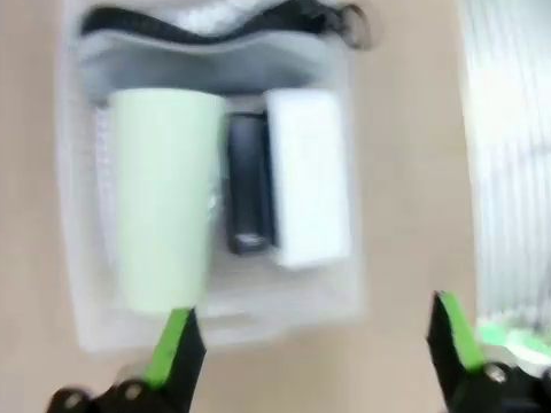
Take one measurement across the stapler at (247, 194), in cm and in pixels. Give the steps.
Actual size: about 11.1 cm
Edges: (242, 113), (252, 254)
Apparent size = sqrt((252 - 242)^2 + (254 - 113)^2) = 141 px
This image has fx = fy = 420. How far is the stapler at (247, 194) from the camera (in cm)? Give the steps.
Distance from the camera = focal length * actual size / apparent size = 420 * 11.1 / 141 = 33.1 cm
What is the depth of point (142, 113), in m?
0.273
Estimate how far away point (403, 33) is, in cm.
40.0
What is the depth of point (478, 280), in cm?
41.8
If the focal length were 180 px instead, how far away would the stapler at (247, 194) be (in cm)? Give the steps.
Distance from the camera = focal length * actual size / apparent size = 180 * 11.1 / 141 = 14.2 cm
